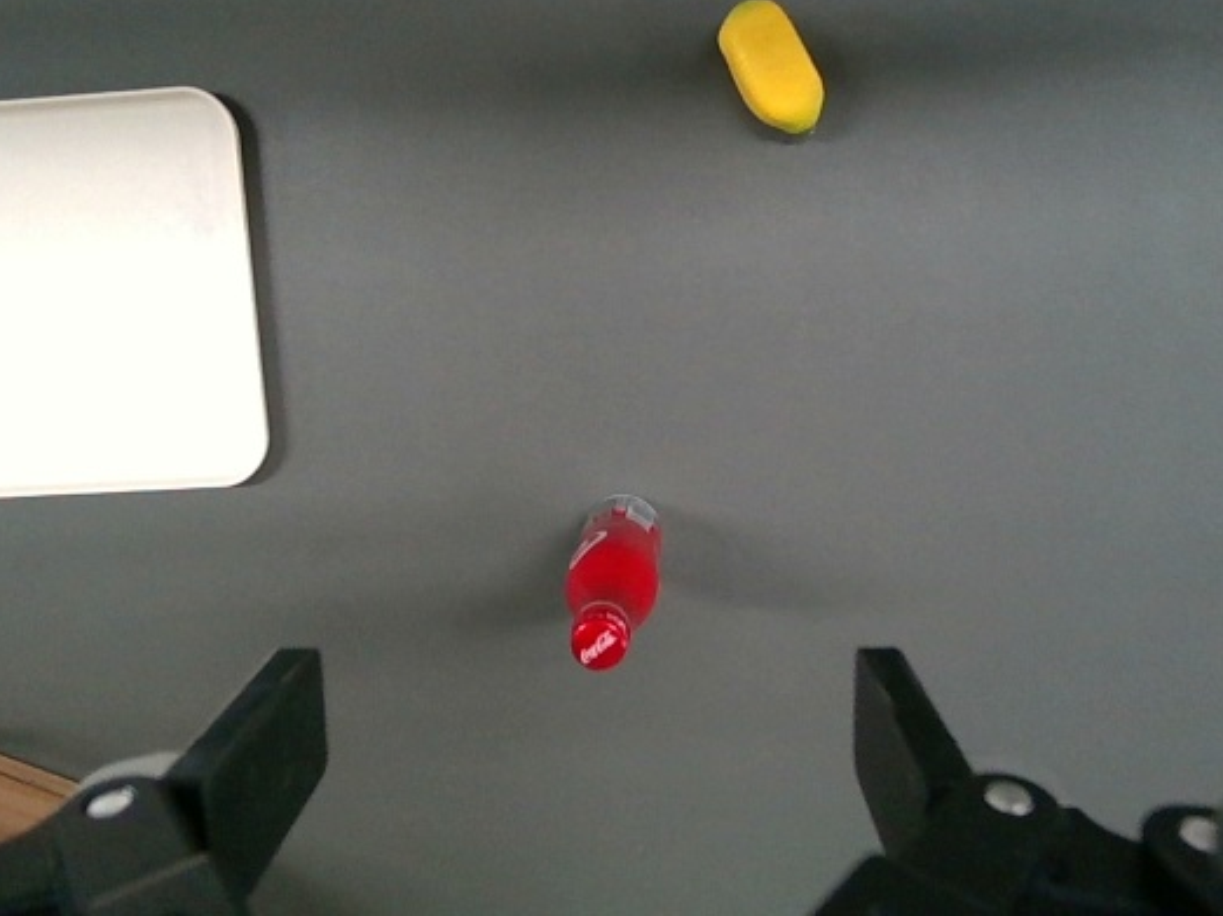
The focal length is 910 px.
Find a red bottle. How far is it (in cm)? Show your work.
Pixel: (612, 570)
Opposite edges: (568, 579), (657, 585)
Apparent size = √((657 - 568)² + (585 - 579)²) = 89 px
True size ≈ 4.9 cm
Depth = focal length · true size / apparent size = 910 · 4.9 / 89 = 50.1 cm
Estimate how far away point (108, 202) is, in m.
0.60
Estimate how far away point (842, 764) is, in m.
0.63
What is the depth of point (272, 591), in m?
0.63
